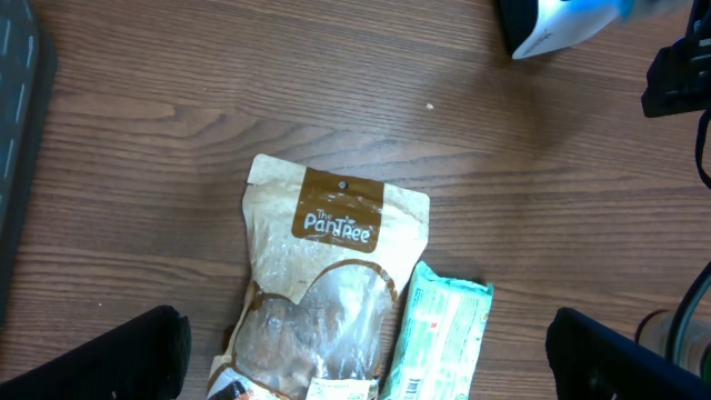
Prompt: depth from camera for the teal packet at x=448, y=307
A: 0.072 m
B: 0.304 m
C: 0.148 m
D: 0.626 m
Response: B: 0.304 m

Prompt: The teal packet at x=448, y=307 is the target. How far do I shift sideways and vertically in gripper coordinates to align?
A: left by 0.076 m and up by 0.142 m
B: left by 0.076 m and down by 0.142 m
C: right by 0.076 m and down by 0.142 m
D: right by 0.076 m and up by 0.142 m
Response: C: right by 0.076 m and down by 0.142 m

